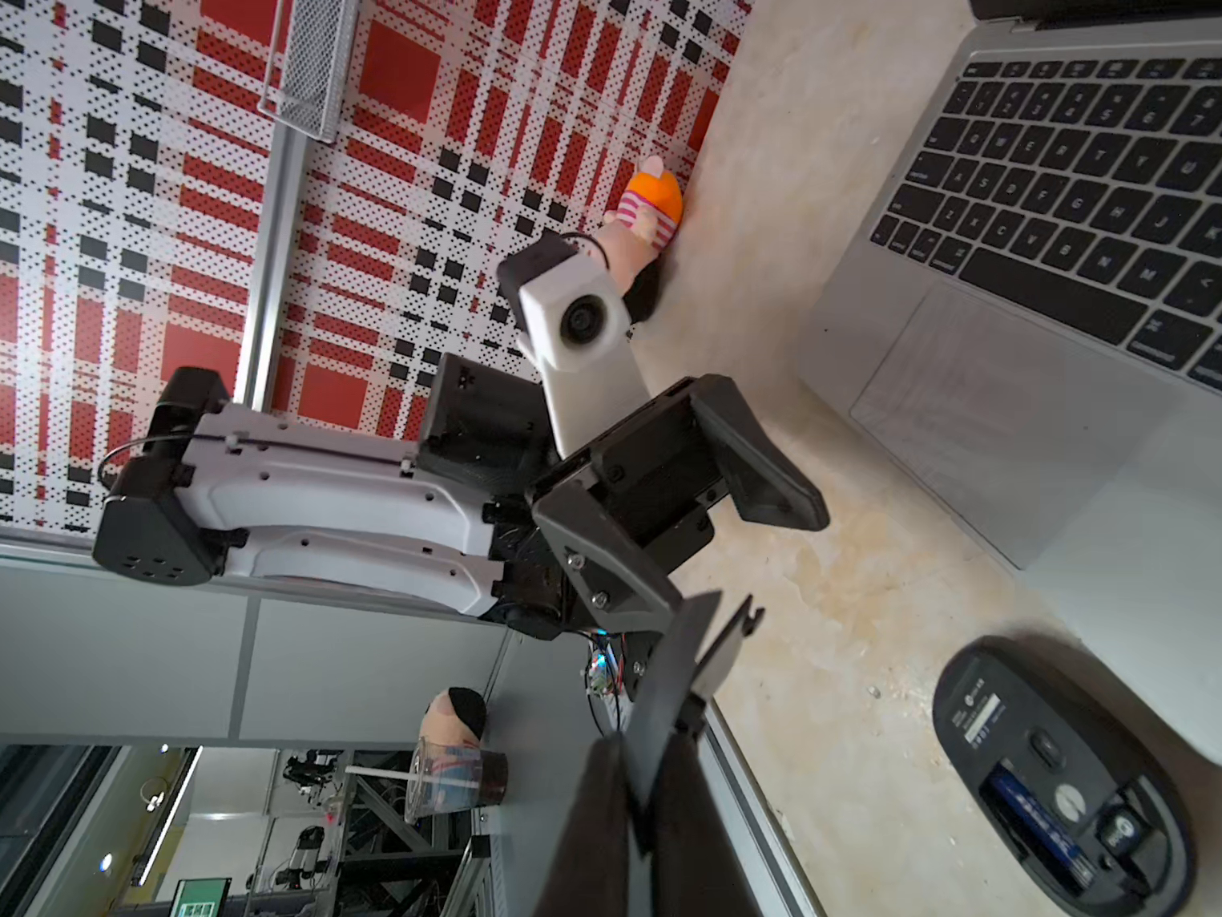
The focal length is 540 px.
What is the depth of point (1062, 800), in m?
0.182
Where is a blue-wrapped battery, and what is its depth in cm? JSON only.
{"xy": [1030, 822], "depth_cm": 19.6}
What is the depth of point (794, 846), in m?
0.313
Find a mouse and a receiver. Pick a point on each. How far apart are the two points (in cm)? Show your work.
Mouse: pixel (1059, 781), depth ≈ 18.4 cm
Receiver: pixel (1118, 833), depth ≈ 16.7 cm
Offset in the image plane ≈ 0.8 cm
Depth offset = 18.4 − 16.7 = 1.7 cm
Total distance = √(offset in the image plane² + depth offset²) = √(0.8² + 1.7²) = 1.9 cm
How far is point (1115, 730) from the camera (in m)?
0.182
